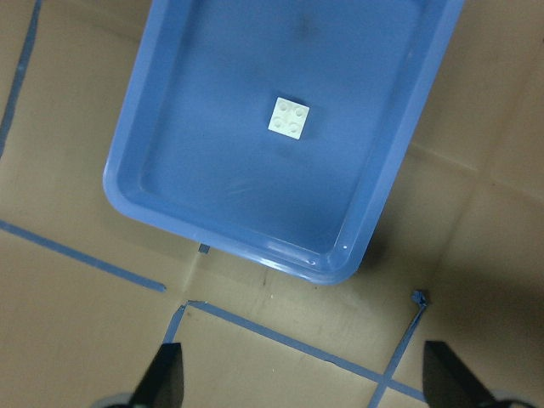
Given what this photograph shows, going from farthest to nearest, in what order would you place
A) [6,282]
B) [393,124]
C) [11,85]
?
[6,282] > [11,85] > [393,124]

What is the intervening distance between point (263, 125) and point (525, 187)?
27.6 centimetres

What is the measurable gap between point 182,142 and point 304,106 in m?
0.130

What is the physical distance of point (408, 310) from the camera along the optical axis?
42.6 cm

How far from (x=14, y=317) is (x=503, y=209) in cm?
54.7

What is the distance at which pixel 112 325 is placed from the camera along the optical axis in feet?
1.451

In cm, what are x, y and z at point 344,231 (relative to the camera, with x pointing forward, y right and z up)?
(40.9, 7.3, -2.7)

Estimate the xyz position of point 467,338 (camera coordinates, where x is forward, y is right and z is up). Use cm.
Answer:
(42.9, 21.1, -14.5)

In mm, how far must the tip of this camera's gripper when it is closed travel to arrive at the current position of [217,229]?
255

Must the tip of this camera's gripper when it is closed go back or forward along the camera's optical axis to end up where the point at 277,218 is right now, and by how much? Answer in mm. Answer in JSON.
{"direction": "forward", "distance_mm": 253}

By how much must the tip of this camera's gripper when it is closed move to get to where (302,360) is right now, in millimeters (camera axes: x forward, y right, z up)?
(279, 19, -115)

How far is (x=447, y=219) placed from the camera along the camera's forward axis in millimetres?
410

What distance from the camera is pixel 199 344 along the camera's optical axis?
0.441 meters

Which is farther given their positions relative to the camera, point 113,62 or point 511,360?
point 511,360

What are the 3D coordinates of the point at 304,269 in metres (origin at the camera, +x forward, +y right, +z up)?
(0.390, 0.030, -0.063)

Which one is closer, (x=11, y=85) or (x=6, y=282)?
(x=11, y=85)

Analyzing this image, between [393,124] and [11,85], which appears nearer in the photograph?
[393,124]

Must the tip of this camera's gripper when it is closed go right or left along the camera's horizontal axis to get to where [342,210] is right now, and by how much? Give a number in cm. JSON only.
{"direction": "right", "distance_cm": 5.9}

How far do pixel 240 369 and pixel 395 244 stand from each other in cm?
22.1

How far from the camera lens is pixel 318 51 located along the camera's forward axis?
0.387 meters

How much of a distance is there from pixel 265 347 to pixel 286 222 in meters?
0.144

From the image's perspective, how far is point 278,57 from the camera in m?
0.390

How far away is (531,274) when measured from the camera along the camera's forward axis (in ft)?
1.362

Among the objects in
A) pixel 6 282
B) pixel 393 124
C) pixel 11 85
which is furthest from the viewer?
pixel 6 282

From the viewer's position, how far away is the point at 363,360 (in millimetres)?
436

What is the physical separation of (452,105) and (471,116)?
0.071ft

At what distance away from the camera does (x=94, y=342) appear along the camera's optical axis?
44.6 centimetres
